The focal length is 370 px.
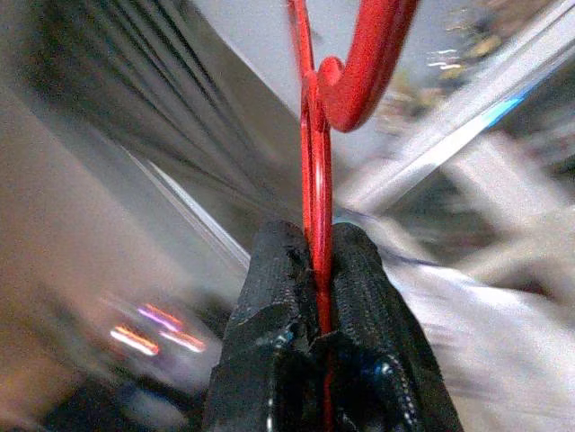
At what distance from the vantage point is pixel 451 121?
893mm

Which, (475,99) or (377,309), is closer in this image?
(377,309)

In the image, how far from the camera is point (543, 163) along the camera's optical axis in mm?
847

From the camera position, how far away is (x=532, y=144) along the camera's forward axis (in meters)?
0.841

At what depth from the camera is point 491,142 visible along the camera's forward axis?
0.852 metres

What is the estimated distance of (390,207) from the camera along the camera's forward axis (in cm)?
99.2

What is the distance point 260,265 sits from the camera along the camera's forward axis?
73 millimetres

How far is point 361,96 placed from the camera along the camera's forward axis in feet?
0.184

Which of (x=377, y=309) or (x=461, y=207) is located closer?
(x=377, y=309)

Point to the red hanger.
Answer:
(316, 171)

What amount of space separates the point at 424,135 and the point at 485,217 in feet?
0.852

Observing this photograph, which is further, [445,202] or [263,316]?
[445,202]

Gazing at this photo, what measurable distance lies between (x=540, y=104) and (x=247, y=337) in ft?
3.211

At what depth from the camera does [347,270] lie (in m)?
0.072

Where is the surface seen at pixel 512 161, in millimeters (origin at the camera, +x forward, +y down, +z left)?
(853, -120, -527)

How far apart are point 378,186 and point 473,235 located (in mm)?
272

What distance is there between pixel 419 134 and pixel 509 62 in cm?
25.1

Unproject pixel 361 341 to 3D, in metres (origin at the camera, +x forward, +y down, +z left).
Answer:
(0.060, 0.021, -0.012)
